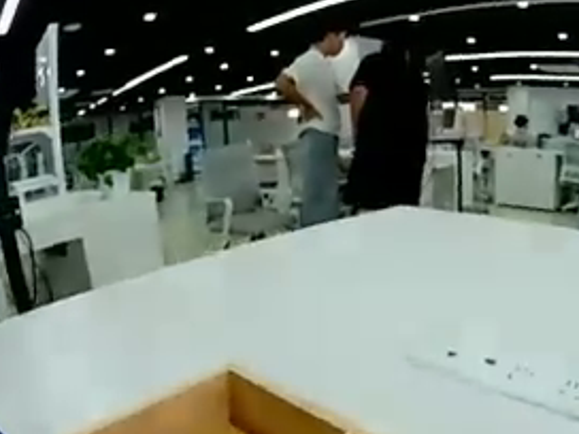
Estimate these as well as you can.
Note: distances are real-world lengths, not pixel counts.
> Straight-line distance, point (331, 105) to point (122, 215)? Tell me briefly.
roughly 1.62 m
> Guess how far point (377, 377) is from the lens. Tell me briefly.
Maybe 0.32 m.
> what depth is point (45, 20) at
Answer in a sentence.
That's 4.09 m.
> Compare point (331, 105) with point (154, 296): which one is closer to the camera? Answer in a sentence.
The closer one is point (154, 296).
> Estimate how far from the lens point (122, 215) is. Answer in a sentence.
I'd estimate 1.94 m.
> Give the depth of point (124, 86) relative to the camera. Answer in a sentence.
Point (124, 86) sits about 5.42 m away.
